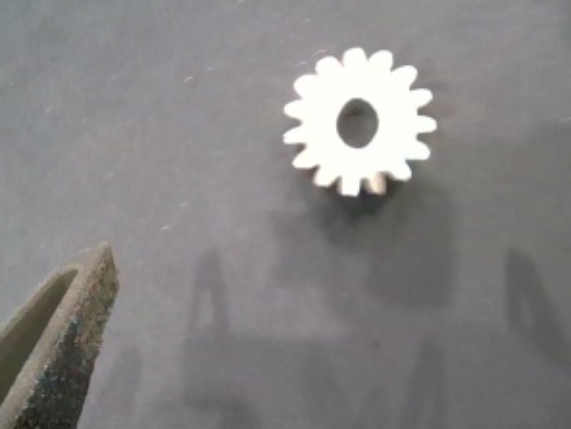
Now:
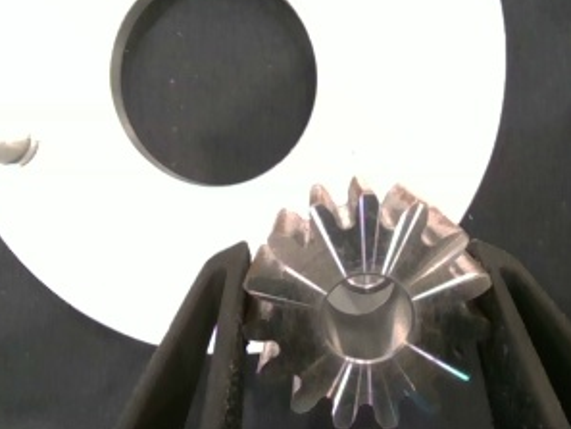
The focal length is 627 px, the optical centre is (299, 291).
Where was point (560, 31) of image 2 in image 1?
out of view
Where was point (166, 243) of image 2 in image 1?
out of view
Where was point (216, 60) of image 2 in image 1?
out of view
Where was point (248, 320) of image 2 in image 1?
on the gripper
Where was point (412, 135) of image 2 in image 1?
out of view
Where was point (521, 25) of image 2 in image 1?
out of view
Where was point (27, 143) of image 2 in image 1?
out of view
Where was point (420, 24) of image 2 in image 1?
out of view
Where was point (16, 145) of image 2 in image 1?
out of view
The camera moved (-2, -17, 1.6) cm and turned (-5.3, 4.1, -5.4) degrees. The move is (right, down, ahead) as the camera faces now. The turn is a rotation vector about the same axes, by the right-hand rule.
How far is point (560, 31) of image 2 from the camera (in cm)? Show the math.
Match in image 1: out of view, so can't triangulate
Estimated depth ~ 14.8 cm
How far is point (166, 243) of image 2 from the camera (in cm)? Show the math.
Match in image 1: out of view, so can't triangulate
Estimated depth ~ 16.0 cm
